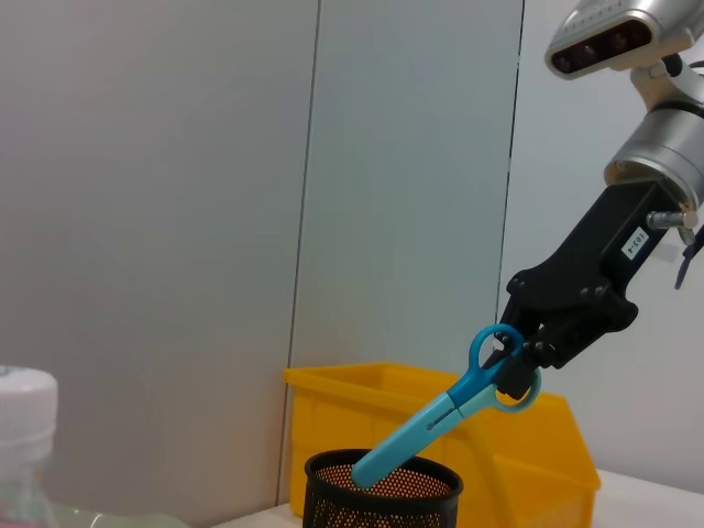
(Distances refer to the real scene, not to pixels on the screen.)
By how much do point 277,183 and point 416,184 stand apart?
0.707 ft

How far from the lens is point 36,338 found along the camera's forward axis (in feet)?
1.37

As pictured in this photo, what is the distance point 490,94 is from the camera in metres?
0.86

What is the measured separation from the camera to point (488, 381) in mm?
363

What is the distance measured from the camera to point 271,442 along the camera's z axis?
23.05 inches

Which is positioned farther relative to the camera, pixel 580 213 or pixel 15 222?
pixel 580 213

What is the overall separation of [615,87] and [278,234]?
1.680ft

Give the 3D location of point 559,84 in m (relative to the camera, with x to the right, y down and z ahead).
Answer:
(0.280, -0.238, 0.879)

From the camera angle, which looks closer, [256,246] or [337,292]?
[256,246]

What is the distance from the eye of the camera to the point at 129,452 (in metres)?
0.47

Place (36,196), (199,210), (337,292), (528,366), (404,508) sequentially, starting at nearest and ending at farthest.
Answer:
1. (404,508)
2. (528,366)
3. (36,196)
4. (199,210)
5. (337,292)

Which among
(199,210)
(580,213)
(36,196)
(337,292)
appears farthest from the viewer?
(580,213)

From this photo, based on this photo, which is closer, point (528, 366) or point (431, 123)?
point (528, 366)

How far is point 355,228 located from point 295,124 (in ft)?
0.41

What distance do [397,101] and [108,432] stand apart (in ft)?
1.41

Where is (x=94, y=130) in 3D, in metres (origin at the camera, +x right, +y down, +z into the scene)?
(-0.162, -0.088, 0.437)

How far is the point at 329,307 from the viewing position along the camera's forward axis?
0.63m

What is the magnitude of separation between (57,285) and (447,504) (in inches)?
10.66

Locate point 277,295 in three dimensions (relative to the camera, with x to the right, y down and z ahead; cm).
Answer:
(-5.8, 2.5, 57.8)

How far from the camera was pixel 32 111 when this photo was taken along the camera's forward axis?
1.329 feet

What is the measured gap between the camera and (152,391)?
1.595ft

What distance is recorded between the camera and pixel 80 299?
438mm

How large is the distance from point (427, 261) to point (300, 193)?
0.23m
